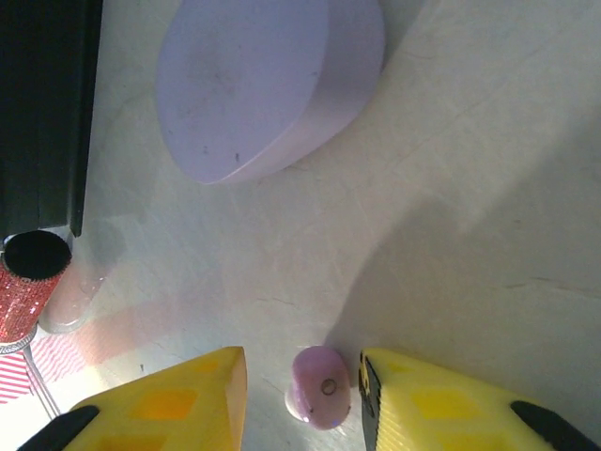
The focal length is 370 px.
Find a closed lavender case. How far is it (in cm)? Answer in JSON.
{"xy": [273, 85], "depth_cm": 6.5}
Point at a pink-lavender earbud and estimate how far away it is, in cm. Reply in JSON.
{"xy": [319, 385], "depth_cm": 9.4}
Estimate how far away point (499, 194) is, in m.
0.067
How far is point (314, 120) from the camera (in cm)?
6.9
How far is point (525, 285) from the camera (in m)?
0.068
